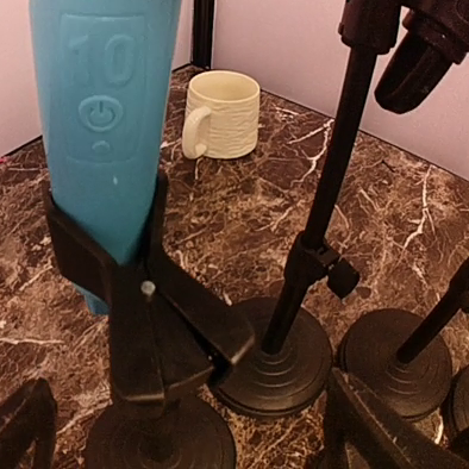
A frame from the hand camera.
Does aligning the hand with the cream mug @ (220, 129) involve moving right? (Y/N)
Y
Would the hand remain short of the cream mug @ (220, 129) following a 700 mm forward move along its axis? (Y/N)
N
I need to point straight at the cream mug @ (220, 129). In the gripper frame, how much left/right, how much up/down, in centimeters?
4.5 cm right and 5.3 cm down
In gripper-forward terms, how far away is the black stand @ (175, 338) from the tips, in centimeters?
1.2 cm
